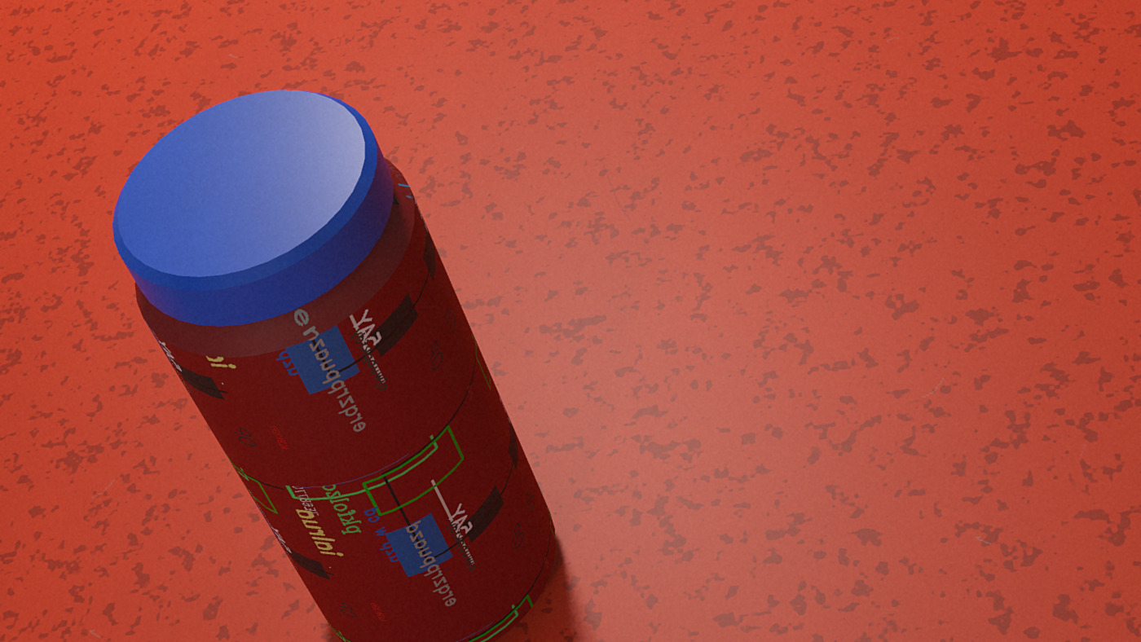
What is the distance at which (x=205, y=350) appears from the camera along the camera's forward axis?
42.1 cm

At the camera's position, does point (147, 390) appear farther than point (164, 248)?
Yes

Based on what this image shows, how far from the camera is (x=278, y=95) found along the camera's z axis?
0.44 metres

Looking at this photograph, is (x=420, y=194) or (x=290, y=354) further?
(x=420, y=194)

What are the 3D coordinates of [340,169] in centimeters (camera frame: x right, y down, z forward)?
(-4.8, -3.1, 41.8)

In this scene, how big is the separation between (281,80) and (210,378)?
0.28m

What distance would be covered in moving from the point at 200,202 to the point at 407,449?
0.238ft

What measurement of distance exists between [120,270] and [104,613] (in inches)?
5.30

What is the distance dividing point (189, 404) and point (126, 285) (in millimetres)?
62

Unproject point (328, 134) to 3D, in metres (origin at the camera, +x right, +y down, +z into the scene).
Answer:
(-0.051, -0.039, 0.427)

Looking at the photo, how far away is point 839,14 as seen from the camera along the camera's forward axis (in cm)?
63.8

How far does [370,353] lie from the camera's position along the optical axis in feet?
1.40

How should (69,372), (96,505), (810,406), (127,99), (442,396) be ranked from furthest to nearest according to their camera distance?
(127,99)
(69,372)
(96,505)
(810,406)
(442,396)

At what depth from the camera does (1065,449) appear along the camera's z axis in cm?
50.7

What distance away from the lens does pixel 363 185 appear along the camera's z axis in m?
0.41

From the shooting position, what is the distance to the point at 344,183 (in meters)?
0.41

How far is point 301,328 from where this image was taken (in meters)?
0.42
